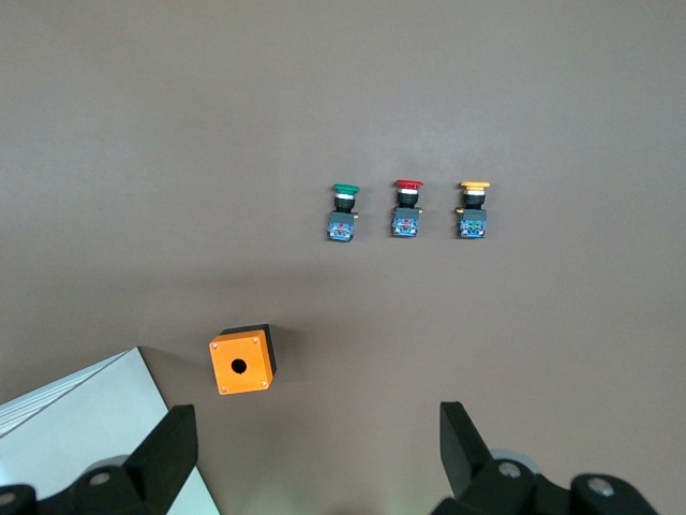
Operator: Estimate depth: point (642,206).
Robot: Roughly 58.4 centimeters.
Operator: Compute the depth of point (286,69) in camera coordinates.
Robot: Roughly 57.6 centimeters.
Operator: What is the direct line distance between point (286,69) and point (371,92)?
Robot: Roughly 12.3 centimeters.
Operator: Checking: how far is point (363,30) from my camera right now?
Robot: Roughly 56.4 centimeters.
